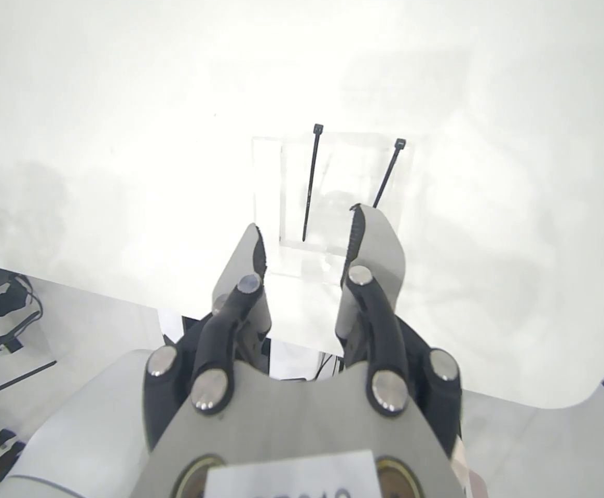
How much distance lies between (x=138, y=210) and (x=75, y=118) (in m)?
0.099

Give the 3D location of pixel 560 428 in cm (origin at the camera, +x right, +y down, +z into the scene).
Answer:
(117.6, 80.5, 103.8)

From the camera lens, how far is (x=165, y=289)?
0.942 ft

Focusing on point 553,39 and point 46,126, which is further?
point 46,126

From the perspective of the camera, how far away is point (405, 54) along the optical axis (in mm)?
126

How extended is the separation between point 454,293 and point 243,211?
0.623ft

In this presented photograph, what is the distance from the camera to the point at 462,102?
12.7 cm

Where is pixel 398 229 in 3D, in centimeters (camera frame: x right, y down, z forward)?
(7.5, -1.6, 17.2)

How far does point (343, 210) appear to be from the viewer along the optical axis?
0.180 metres

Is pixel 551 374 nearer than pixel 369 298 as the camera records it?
No

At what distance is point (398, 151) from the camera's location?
11.4cm

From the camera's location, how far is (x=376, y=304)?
0.074 meters

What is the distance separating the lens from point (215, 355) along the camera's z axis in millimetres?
67

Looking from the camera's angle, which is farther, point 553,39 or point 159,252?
point 159,252

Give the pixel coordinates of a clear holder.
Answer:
[269,187]

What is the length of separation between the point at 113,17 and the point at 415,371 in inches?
11.67

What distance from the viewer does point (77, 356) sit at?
182.2 cm

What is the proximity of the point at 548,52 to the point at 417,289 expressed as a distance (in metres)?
0.167
